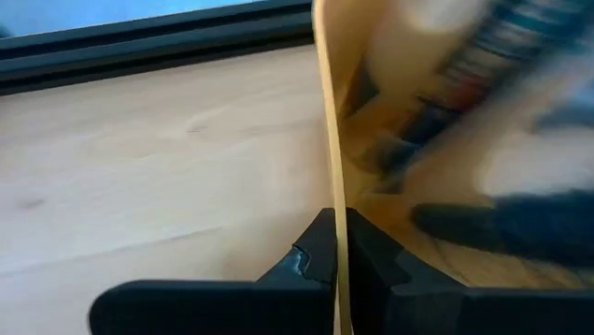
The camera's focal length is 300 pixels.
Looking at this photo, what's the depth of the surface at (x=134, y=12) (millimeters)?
Depth: 175 mm.

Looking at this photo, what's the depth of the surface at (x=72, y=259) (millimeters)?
Depth: 148 mm.

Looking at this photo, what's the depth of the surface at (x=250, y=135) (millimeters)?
Depth: 165 mm.

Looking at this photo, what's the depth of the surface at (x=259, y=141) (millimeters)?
Depth: 164 mm.

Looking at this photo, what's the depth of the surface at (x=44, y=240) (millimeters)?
Depth: 150 mm.

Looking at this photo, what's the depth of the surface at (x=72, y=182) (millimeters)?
Depth: 156 mm.

